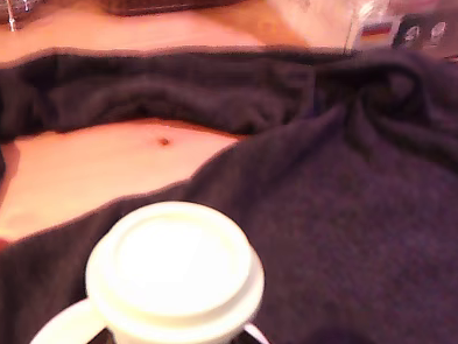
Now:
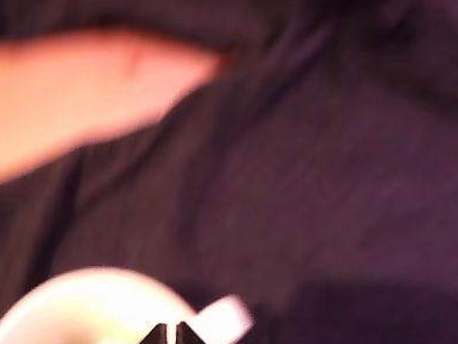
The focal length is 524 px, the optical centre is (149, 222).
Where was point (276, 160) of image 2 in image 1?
[301, 214]
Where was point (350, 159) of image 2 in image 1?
[373, 212]
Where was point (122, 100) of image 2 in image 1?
[156, 169]
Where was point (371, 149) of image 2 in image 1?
[393, 204]
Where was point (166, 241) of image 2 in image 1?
hidden
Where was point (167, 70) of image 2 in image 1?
[196, 144]
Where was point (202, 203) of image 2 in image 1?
hidden
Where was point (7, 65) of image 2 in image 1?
[56, 145]
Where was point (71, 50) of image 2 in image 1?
[111, 132]
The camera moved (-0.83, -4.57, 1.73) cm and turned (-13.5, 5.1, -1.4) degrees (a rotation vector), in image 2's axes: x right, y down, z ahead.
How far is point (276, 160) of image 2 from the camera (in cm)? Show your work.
Same point in image 1: (301, 214)
Lens distortion: small
Without the rotation = (301, 214) rotated by (13.5, -5.1, 1.4) degrees = (257, 92)
Shift in y = 92 - 160 = -68 px
Pixels from centre = 92 - 222 = -130 px
Depth = (focal length * move down - pixels from centre * move ahead) / shift = (524 * (-4.57) - (-130) * 1.73) / (-68) = (-2394.68 - (-224.9)) / (-68) = -2169.78 / (-68) = 31.9 cm
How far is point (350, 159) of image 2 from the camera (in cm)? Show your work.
Same point in image 1: (373, 212)
Lens distortion: small
Without the rotation = (373, 212) rotated by (13.5, -5.1, 1.4) degrees = (327, 93)
Shift in y = 93 - 159 = -66 px
Pixels from centre = 93 - 222 = -129 px
Depth = (focal length * move down - pixels from centre * move ahead) / shift = (524 * (-4.57) - (-129) * 1.73) / (-66) = (-2394.68 - (-223.17)) / (-66) = -2171.51 / (-66) = 32.9 cm
